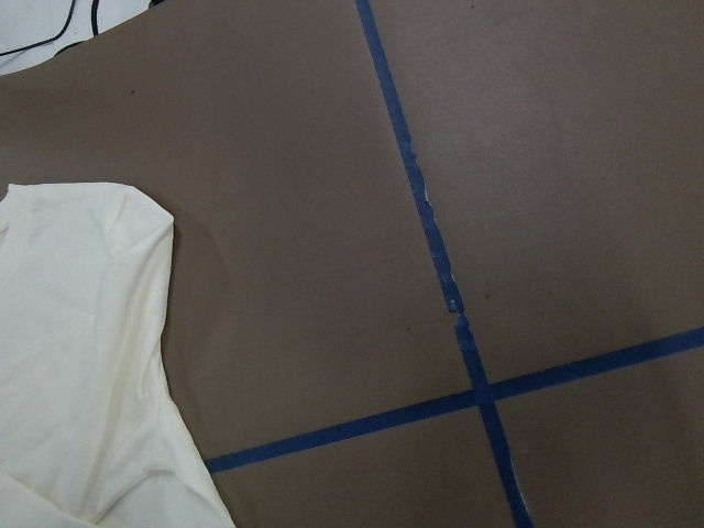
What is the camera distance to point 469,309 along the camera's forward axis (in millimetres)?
326

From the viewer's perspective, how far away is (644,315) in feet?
0.976

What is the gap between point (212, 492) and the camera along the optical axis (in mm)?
341

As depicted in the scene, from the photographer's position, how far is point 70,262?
0.430 metres

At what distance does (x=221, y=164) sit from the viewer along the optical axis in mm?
408

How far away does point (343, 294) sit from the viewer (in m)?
0.353

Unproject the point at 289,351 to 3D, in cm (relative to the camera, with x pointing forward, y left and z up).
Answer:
(35.5, 4.4, -6.2)

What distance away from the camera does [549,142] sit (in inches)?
13.24

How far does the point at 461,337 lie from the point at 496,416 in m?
0.051

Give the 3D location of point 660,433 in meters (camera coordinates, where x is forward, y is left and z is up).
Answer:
(0.282, -0.171, -0.096)

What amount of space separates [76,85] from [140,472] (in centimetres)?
35.2

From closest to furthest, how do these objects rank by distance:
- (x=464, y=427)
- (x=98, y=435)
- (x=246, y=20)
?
(x=464, y=427), (x=98, y=435), (x=246, y=20)

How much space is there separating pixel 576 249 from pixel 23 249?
450mm

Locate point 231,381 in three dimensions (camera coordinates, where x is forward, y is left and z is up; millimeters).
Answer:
(362, 87, -85)

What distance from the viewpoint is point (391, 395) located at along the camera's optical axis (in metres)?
0.328

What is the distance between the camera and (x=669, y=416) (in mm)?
283

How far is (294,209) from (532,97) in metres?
0.185

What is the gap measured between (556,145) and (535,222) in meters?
0.054

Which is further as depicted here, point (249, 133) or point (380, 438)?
point (249, 133)

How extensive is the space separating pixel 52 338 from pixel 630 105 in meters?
0.466

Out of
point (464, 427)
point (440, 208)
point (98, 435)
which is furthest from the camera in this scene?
point (98, 435)

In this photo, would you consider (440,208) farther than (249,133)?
No

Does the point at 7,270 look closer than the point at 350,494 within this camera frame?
No
